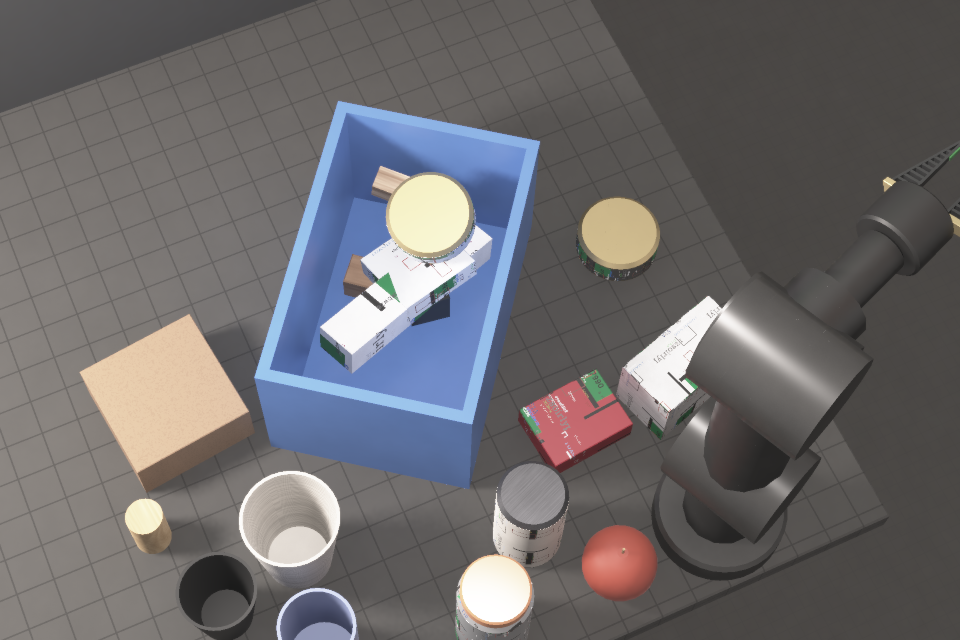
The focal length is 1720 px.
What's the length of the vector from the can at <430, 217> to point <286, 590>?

The estimated distance from point <286, 590> to the can at <430, 217> is 0.4 metres.

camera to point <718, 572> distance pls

The z-distance from the camera to point <718, 572> is 1.6 metres.

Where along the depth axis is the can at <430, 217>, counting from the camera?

The can at <430, 217> sits 1.7 metres from the camera.

